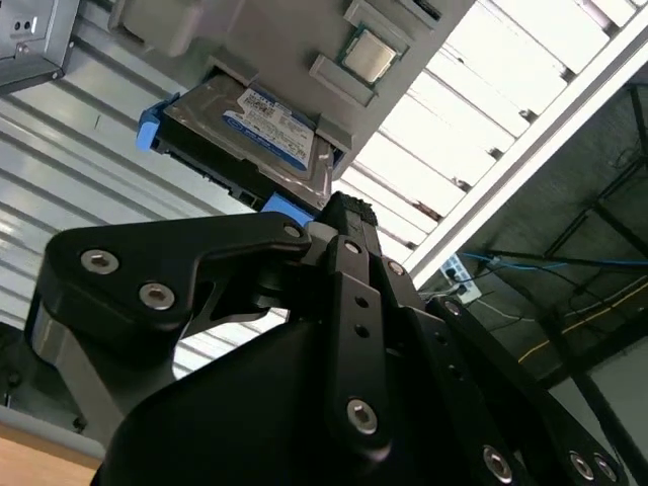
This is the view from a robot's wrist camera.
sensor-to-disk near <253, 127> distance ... 0.251 m
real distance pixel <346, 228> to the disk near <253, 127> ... 0.140 m
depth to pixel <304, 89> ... 0.330 m
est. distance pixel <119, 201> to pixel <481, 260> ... 1.244 m
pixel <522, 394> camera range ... 0.093 m
